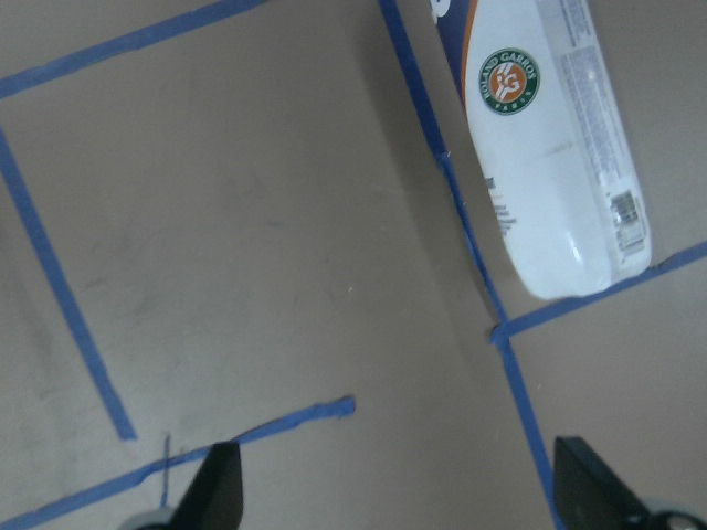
Need to know if the spot at <73, 141> is further from the camera than the spot at <512, 425>.
Answer: No.
Judge whether the spot at <351, 470> lies more than 20 inches away from the camera.
Answer: No.
Quick one: depth of the spot at <431, 237>, in inches? Just the number.
Answer: 13
